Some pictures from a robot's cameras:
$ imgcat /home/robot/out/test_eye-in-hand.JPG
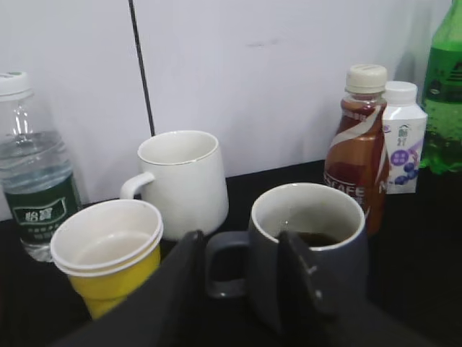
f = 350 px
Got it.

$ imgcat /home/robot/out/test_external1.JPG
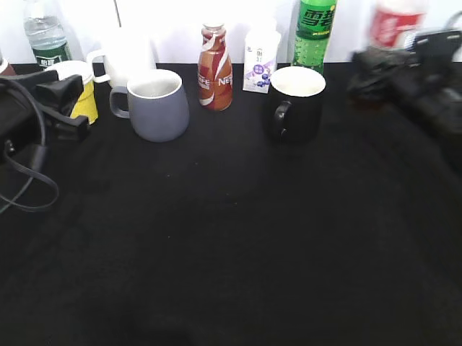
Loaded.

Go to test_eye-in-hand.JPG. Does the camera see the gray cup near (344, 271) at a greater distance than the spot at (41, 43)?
no

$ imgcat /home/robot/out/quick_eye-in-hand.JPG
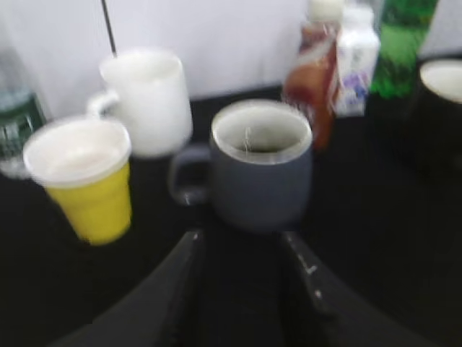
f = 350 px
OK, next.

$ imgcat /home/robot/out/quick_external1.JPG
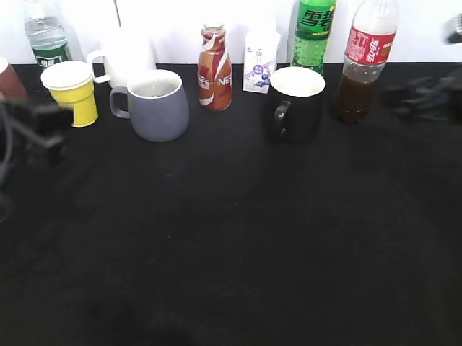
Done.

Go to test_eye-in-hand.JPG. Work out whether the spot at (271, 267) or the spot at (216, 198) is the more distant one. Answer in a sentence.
Of the spot at (271, 267) and the spot at (216, 198), the more distant from the viewpoint is the spot at (216, 198).

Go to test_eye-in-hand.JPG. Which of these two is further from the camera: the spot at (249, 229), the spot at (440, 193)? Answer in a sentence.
Out of the spot at (249, 229) and the spot at (440, 193), the one further from the camera is the spot at (440, 193).

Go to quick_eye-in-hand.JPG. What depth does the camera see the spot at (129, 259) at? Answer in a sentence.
The z-distance from the camera to the spot at (129, 259) is 27.7cm.

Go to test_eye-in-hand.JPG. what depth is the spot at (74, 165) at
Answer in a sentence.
In camera coordinates, the spot at (74, 165) has a depth of 40.5cm.

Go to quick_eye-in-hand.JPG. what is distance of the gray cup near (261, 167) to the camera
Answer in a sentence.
By my estimate, the gray cup near (261, 167) is 25.0cm from the camera.

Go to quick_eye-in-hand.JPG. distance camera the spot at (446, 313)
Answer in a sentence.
From the lens, the spot at (446, 313) is about 24.2cm away.

